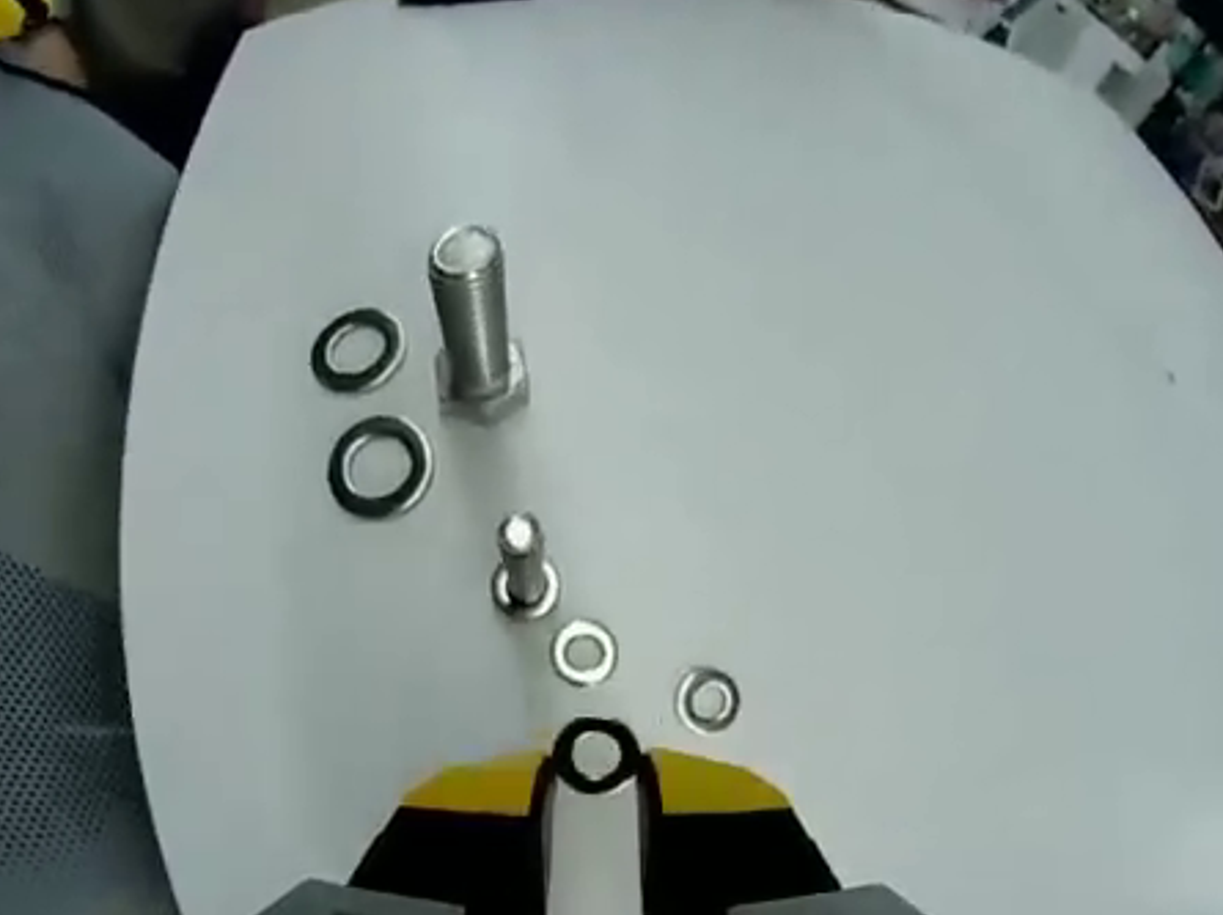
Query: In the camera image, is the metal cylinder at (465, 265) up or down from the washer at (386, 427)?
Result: Up.
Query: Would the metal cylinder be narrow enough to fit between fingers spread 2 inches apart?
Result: Yes.
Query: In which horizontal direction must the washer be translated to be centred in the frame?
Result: Right.
